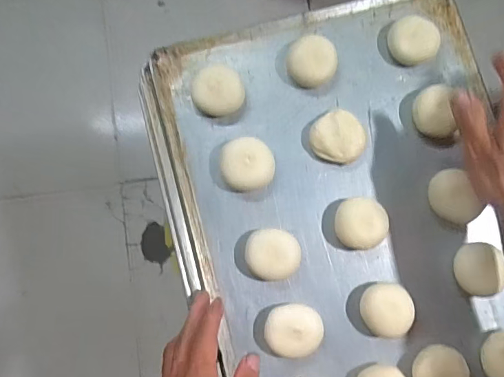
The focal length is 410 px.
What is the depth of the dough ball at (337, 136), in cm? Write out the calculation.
Edge pixels: (308, 137), (366, 137)
True size ≈ 5.9 cm
Size in the image = 366 - 308 = 58 px
Distance from the camera = focal length · true size / size in the image = 410 · 5.9 / 58 = 41.7 cm
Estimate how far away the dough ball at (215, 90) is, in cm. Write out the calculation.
Edge pixels: (190, 91), (245, 91)
True size ≈ 5.4 cm
Size in the image = 245 - 190 = 55 px
Distance from the camera = focal length · true size / size in the image = 410 · 5.4 / 55 = 40.3 cm
